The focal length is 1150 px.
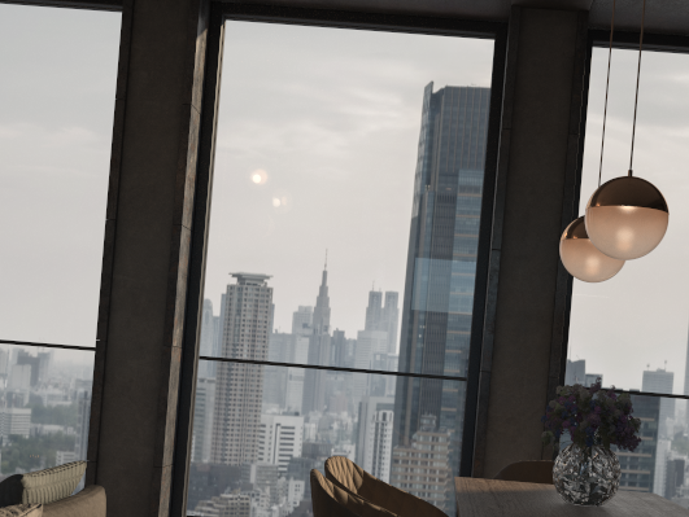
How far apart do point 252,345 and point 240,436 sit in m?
0.48

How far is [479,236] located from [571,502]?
8.38 feet

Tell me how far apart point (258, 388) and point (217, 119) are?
1.41 metres

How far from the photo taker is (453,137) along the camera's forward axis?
6012 mm

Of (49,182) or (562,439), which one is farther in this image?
(49,182)

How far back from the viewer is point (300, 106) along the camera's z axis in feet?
20.0

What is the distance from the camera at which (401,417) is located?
19.3 ft

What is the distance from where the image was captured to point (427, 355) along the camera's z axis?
589cm

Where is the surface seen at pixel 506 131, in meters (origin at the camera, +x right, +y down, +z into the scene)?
(0.80, -0.62, 5.69)

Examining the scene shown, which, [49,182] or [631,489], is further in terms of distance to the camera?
[49,182]

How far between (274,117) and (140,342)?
1364 millimetres

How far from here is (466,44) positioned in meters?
6.06

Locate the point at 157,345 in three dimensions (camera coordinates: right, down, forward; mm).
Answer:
(-927, 436, 5745)

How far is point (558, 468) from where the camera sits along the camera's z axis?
11.5 feet

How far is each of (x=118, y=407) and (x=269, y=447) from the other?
0.79 m

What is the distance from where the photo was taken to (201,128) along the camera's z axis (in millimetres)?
6085

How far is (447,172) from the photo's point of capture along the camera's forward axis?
600 cm

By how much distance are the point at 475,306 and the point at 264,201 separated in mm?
1226

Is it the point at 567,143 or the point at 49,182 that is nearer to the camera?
the point at 567,143

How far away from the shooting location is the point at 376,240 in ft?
19.6

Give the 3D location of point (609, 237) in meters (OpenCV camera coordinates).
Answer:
(0.74, -0.06, 3.22)
